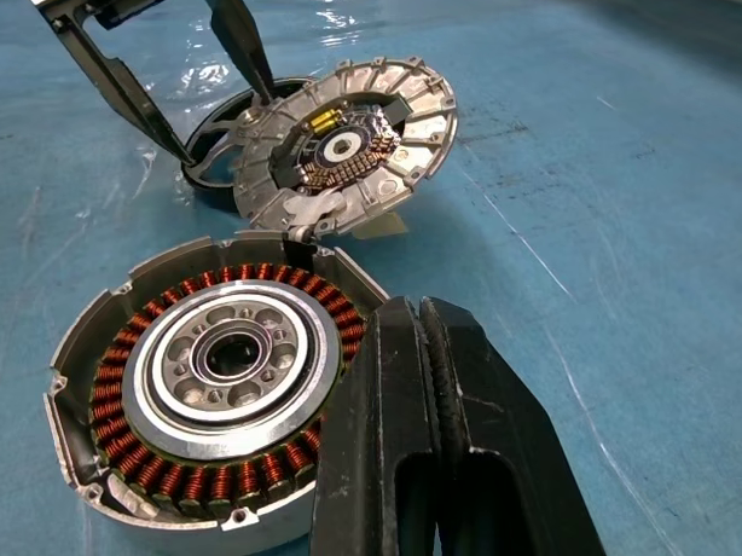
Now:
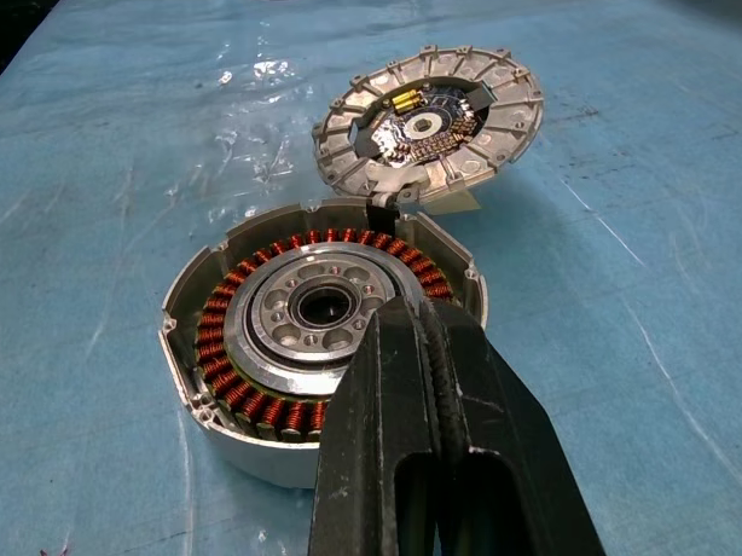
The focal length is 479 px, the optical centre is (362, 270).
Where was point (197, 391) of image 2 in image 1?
[94, 452]
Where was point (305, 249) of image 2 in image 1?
[217, 288]
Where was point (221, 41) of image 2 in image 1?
[146, 44]
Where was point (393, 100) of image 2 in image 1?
[312, 123]
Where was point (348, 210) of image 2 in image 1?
[264, 244]
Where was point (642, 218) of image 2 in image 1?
[565, 240]
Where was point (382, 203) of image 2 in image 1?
[298, 237]
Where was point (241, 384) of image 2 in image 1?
[137, 450]
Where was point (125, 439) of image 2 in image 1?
[12, 510]
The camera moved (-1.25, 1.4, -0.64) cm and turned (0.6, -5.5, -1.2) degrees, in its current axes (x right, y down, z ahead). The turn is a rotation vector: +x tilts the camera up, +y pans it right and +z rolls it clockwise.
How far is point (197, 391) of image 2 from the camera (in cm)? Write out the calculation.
In image 1: (94, 452)
Lens distortion: small
With the camera's turn undone = (94, 452) rotated by (-0.6, 5.5, 1.2) degrees = (147, 444)
Parallax in y = 444 - 391 = 53 px
Pixels from centre = 444 - 270 = 174 px
Depth = (focal length * move down - pixels from centre * move ahead) / parallax = (479 * 1.4 - 174 * (-0.64)) / 53 = (670.6 - (-111.36)) / 53 = 781.96 / 53 = 14.8 cm
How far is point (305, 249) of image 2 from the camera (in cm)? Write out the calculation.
In image 1: (217, 288)
Lens distortion: small
With the camera's turn undone = (217, 288) rotated by (-0.6, 5.5, 1.2) degrees = (265, 290)
Parallax in y = 290 - 249 = 41 px
Pixels from centre = 290 - 270 = 20 px
Depth = (focal length * move down - pixels from centre * move ahead) / parallax = (479 * 1.4 - 20 * (-0.64)) / 41 = (670.6 - (-12.8)) / 41 = 683.4 / 41 = 16.7 cm
